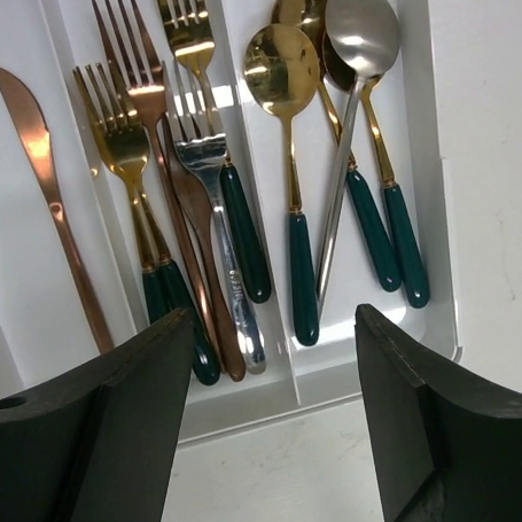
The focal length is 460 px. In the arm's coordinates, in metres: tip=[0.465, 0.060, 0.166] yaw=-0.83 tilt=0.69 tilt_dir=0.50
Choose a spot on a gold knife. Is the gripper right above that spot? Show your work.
Gold knife: pixel (24, 109)
Spot straight below the gripper: (242, 250)
Error right in the image ≈ -0.108 m
Error up in the image ≈ 0.079 m
Image right, in the arm's axes = (cos(yaw), sin(yaw)) = (cos(-0.83), sin(-0.83)) = (0.675, -0.738)
Image up, in the arm's axes = (-sin(yaw), cos(yaw)) = (0.738, 0.675)
Move = error right × image right + error up × image up = -0.108 × (0.675, -0.738) + 0.079 × (0.738, 0.675) = (-0.015, 0.133) m
New position = tip + move = (0.465, 0.060) + (-0.015, 0.133) = (0.450, 0.193) m
Length of the move = √((-0.015)² + 0.133²) = 0.134 m
Lined up (within 0.02 m)? 0.134 ≥ 0.02, so no
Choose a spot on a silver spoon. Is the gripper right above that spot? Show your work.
Silver spoon: pixel (363, 29)
Spot straight below the gripper: (242, 250)
Error right in the image ≈ 0.067 m
Error up in the image ≈ 0.119 m
Image right, in the arm's axes = (cos(yaw), sin(yaw)) = (cos(-0.83), sin(-0.83)) = (0.675, -0.738)
Image up, in the arm's axes = (-sin(yaw), cos(yaw)) = (0.738, 0.675)
Move = error right × image right + error up × image up = 0.067 × (0.675, -0.738) + 0.119 × (0.738, 0.675) = (0.133, 0.031) m
New position = tip + move = (0.465, 0.060) + (0.133, 0.031) = (0.598, 0.091) m
Length of the move = √(0.133² + 0.031²) = 0.137 m
Lined up (within 0.02 m)? 0.137 ≥ 0.02, so no
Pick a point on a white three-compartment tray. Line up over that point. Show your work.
White three-compartment tray: pixel (31, 26)
Spot straight below the gripper: (242, 250)
Error right in the image ≈ -0.100 m
Error up in the image ≈ 0.117 m
Image right, in the arm's axes = (cos(yaw), sin(yaw)) = (cos(-0.83), sin(-0.83)) = (0.675, -0.738)
Image up, in the arm's axes = (-sin(yaw), cos(yaw)) = (0.738, 0.675)
Move = error right × image right + error up × image up = -0.100 × (0.675, -0.738) + 0.117 × (0.738, 0.675) = (0.019, 0.153) m
New position = tip + move = (0.465, 0.060) + (0.019, 0.153) = (0.484, 0.213) m
Length of the move = √(0.019² + 0.153²) = 0.154 m
Lined up before moving (within 0.02 m)? 0.154 ≥ 0.02, so no
